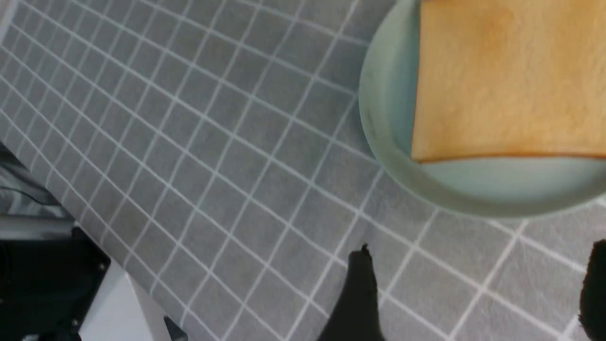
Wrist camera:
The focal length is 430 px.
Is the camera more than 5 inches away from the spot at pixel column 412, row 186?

yes

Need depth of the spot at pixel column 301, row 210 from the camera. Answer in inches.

Estimated at 13.3 inches.

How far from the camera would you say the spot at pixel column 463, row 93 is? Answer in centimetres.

That's 25.2 centimetres.

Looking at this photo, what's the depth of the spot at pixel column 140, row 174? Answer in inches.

17.6 inches or so.

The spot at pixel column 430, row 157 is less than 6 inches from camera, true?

no

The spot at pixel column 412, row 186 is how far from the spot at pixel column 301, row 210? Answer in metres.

The distance is about 0.093 metres.

